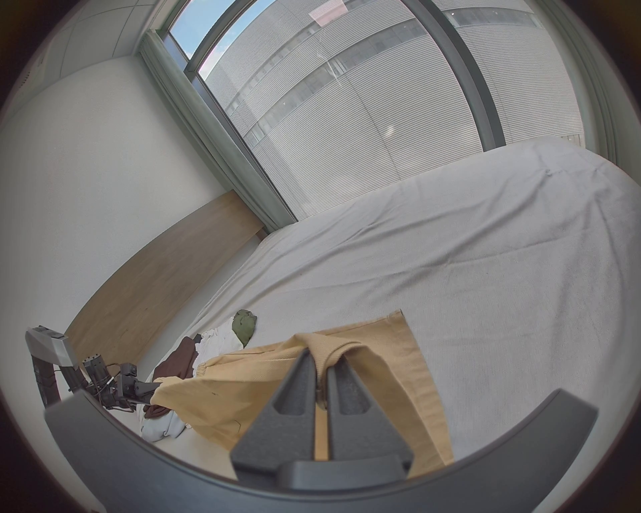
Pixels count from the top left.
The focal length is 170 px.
### Which is further into the scene, the spot at pixel (328, 194) or the spot at pixel (396, 307)?
The spot at pixel (328, 194).

### Depth to the spot at pixel (356, 316), please. Give it in centimeters.
Around 30.5 centimeters.

### Depth comparison between the spot at pixel (447, 121) and the spot at pixel (231, 163): which is farther?
The spot at pixel (231, 163).

### how far away is the spot at pixel (236, 170) from the camera in this shot
Give it in centimeters.
Around 105.6 centimeters.

